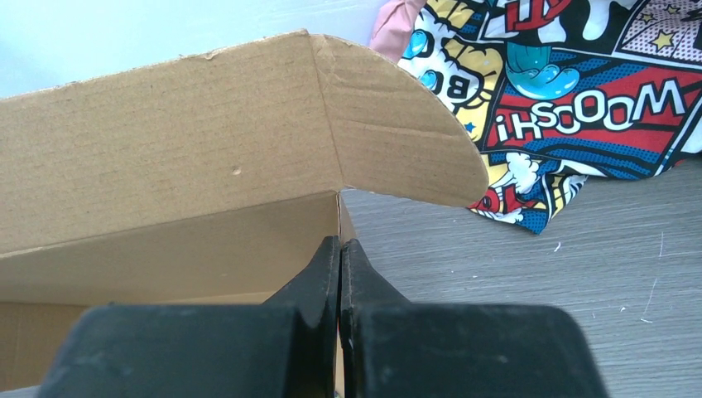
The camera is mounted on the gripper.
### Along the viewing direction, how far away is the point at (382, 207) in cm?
41 cm.

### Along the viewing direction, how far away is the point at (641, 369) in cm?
29 cm.

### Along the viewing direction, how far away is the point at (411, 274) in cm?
36 cm.

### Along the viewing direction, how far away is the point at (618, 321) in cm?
31 cm.

